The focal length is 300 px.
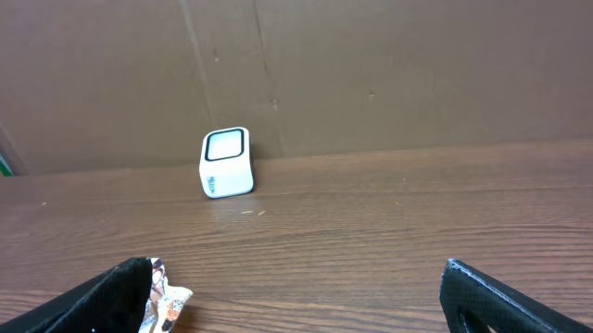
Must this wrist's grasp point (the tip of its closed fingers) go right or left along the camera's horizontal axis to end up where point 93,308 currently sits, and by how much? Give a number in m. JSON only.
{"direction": "left", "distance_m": 0.047}

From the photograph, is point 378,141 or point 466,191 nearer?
point 466,191

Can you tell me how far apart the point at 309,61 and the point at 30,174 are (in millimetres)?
846

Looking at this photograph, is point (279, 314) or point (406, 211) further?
point (406, 211)

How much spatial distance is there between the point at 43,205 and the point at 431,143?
0.809 metres

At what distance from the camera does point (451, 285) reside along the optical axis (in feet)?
0.290

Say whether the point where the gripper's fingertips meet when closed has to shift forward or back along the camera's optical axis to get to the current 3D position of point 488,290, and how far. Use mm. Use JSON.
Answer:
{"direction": "back", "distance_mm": 23}

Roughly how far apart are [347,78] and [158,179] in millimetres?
454

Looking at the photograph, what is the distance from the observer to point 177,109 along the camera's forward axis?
2.178 feet

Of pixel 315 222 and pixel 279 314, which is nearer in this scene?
pixel 279 314

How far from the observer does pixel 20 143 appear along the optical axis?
79.5 centimetres

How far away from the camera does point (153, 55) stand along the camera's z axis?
0.618 m

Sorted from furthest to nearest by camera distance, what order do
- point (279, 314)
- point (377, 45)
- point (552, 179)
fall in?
1. point (377, 45)
2. point (552, 179)
3. point (279, 314)

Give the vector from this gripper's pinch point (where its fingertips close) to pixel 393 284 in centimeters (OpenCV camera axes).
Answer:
(10.4, 9.0, 21.9)

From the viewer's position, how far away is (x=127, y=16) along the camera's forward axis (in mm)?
591

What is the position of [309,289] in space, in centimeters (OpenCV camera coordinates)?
(1.6, 13.5, 32.4)

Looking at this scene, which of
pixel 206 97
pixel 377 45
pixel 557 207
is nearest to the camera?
pixel 557 207

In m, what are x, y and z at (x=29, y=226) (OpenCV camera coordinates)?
(-0.490, 0.113, 0.551)

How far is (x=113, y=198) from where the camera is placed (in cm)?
60.5

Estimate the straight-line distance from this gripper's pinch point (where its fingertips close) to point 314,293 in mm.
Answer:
247

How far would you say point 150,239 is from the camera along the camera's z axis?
455 mm

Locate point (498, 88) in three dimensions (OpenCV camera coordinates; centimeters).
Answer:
(36.4, -13.7, 52.9)

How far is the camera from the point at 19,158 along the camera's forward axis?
0.819 metres

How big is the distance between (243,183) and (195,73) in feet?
0.868

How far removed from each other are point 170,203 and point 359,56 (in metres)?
0.438

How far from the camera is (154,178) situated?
66.9cm

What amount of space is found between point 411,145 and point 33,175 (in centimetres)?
97.7
